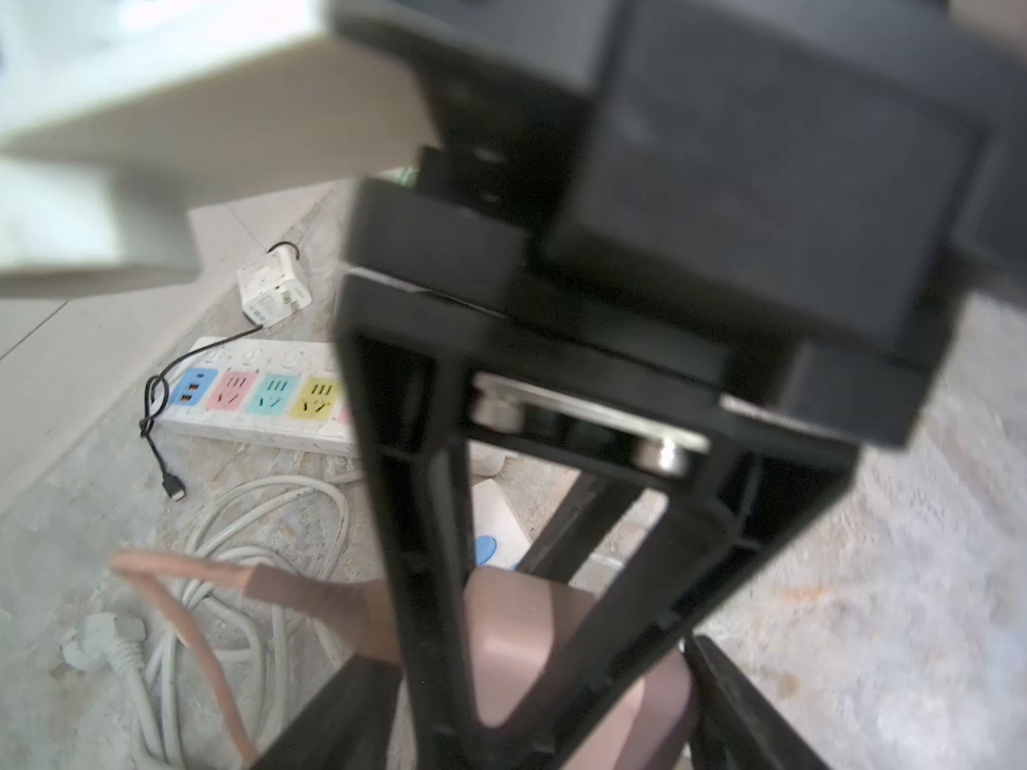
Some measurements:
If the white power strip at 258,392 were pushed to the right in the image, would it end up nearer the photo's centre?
yes
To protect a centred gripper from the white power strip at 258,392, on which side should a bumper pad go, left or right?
left
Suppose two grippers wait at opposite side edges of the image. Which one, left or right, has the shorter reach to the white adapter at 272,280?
left
